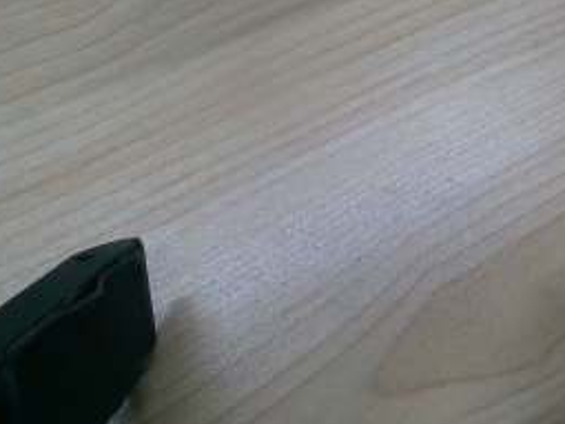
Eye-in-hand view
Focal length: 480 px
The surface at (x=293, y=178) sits 11.4cm from the camera.
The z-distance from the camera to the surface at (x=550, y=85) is 12.1cm.
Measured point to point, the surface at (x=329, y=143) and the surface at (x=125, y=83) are 5.8cm apart.
